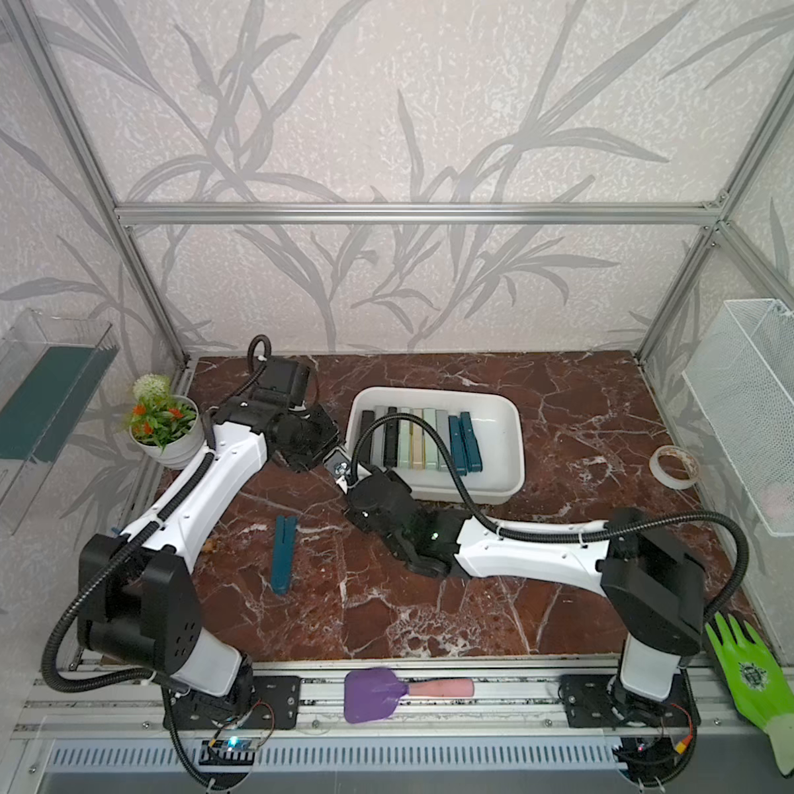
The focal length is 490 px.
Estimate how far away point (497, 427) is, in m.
1.090
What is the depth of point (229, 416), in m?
0.591
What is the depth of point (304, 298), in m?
1.143
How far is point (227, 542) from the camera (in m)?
0.921
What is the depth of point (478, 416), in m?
1.088
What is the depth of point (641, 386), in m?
1.174
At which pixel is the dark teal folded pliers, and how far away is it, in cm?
(284, 527), 92.9 cm
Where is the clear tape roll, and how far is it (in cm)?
(673, 482), 99.5 cm
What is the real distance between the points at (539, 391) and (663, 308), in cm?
34.8
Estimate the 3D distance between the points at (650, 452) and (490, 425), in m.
0.340
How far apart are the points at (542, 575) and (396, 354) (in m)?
0.782
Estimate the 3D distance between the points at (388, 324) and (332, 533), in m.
0.529
